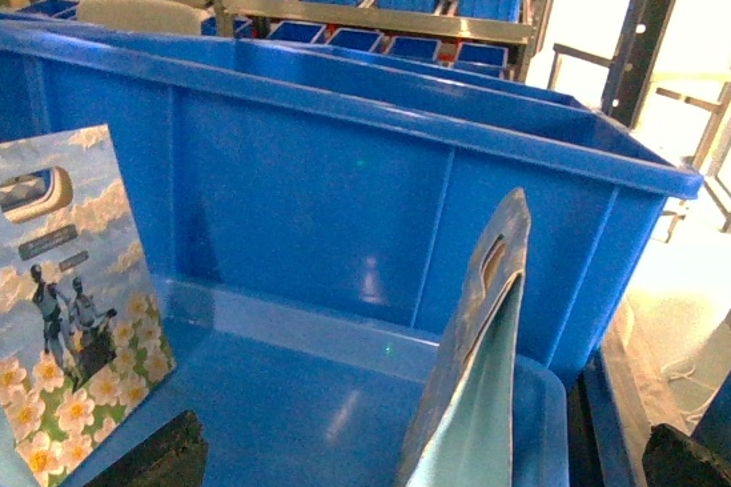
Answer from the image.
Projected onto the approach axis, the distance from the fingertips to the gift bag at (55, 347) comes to 13.6 centimeters.
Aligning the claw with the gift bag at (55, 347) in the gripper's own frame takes 16.8 centimeters left and 7.5 centimeters down.
